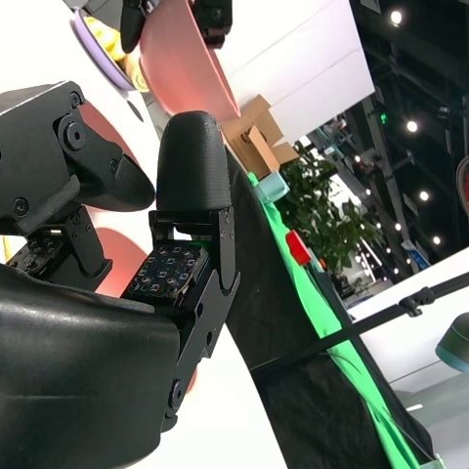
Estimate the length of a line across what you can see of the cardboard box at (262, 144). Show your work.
Physical size ≈ 41.3 cm
Endpoints: (241, 111), (278, 169)
Size in the image = √((278 − 241)² + (169 − 111)²) = 69 px
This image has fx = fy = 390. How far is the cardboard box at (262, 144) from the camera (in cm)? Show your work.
Distance from the camera = focal length × physical size ÷ size in the image = 390 × 41.3 ÷ 69 = 233.4 cm
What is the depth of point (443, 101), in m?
3.841
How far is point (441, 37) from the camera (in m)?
3.522
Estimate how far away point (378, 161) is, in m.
4.614
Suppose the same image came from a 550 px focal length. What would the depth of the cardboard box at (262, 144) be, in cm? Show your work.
Distance from the camera = focal length × physical size ÷ size in the image = 550 × 41.3 ÷ 69 = 329.2 cm
